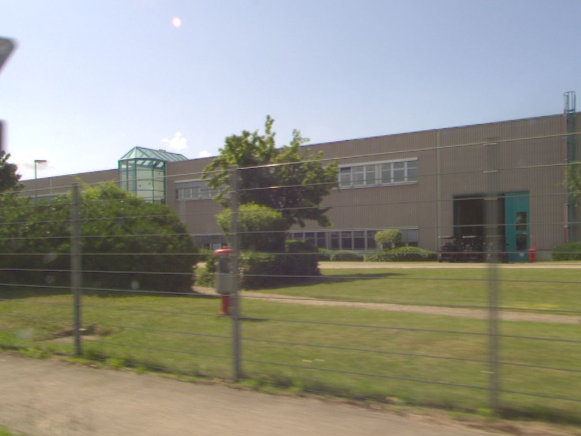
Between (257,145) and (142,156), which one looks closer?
(257,145)

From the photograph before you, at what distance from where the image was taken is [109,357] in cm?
669

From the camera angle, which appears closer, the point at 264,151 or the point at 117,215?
the point at 117,215

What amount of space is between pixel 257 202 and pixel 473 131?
28000 millimetres

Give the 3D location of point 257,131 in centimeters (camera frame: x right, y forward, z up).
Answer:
(-112, 1977, 286)

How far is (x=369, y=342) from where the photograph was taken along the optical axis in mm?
6719

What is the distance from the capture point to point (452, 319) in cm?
883

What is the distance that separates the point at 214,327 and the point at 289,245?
13017 millimetres

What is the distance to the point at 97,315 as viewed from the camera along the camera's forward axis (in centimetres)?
1014

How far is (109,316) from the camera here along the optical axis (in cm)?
1004

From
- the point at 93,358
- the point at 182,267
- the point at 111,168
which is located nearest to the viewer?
the point at 93,358

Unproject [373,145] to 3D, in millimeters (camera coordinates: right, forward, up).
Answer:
(7064, 48476, 5941)

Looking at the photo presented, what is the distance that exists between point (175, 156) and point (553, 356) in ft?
205

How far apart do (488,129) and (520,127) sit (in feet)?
7.50

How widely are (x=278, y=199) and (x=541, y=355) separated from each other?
1591 cm

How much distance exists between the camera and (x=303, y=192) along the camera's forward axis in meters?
21.6

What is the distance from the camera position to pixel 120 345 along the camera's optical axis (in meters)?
7.77

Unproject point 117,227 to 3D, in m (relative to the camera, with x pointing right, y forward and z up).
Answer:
(-3.87, 12.86, -0.21)

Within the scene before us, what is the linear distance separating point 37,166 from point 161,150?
816 inches

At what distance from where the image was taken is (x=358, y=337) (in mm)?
7020

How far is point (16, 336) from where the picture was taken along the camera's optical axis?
310 inches

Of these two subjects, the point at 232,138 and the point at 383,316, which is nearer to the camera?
the point at 383,316

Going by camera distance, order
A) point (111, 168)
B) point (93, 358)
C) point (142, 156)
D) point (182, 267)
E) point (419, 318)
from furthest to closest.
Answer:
point (111, 168)
point (142, 156)
point (182, 267)
point (419, 318)
point (93, 358)
